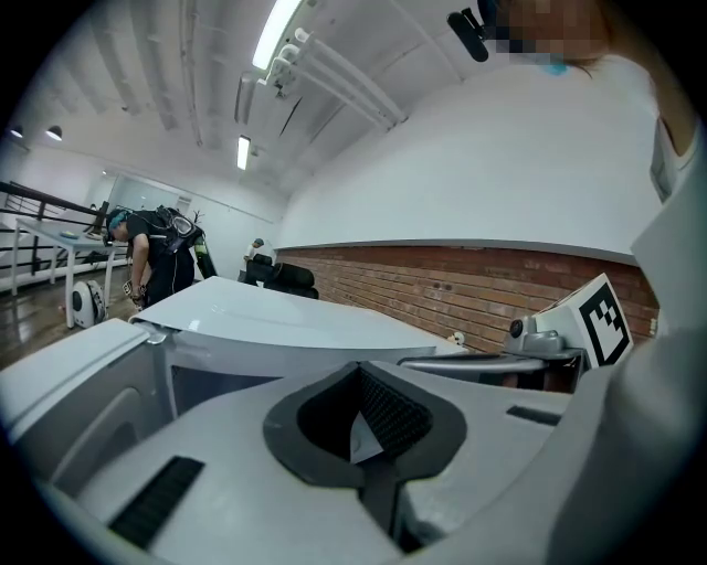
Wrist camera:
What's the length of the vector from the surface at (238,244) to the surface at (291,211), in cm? 157.7
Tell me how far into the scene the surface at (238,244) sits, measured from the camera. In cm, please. 359.9
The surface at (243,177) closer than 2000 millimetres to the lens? no
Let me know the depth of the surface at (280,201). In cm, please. 402.8
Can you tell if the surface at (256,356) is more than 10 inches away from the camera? no
